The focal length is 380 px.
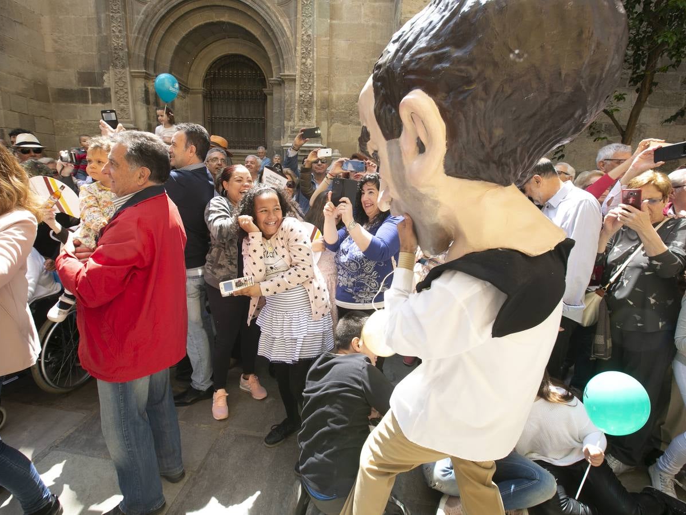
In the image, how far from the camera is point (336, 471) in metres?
1.67

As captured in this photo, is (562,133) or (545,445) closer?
(562,133)

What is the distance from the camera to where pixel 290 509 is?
1.99 meters

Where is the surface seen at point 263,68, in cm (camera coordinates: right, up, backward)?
(-173, 409, -831)

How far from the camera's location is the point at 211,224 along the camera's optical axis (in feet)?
8.78

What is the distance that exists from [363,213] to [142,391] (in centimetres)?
188

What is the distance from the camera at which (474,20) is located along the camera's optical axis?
2.50 ft

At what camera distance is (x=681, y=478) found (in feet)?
7.57

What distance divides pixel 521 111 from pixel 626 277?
2.11 meters

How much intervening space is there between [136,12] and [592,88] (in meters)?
8.91

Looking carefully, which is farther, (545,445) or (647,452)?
(647,452)

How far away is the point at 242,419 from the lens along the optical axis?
2.70m

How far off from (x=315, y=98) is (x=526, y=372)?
7.06 m

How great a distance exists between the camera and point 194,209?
2728mm

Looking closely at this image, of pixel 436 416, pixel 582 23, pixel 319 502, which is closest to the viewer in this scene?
pixel 582 23

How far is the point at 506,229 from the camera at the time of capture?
0.94m

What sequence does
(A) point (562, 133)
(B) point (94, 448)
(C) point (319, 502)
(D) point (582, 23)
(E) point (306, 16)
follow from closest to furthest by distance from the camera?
(D) point (582, 23) < (A) point (562, 133) < (C) point (319, 502) < (B) point (94, 448) < (E) point (306, 16)

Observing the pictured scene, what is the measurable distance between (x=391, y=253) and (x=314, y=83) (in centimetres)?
573

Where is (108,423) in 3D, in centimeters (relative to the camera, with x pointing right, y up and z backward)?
(-107, -75, -174)

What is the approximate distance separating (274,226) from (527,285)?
1.86 meters

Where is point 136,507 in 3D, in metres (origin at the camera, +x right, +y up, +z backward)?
(-0.99, -1.19, -1.82)

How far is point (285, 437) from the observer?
2.48m

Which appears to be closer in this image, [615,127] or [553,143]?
[553,143]
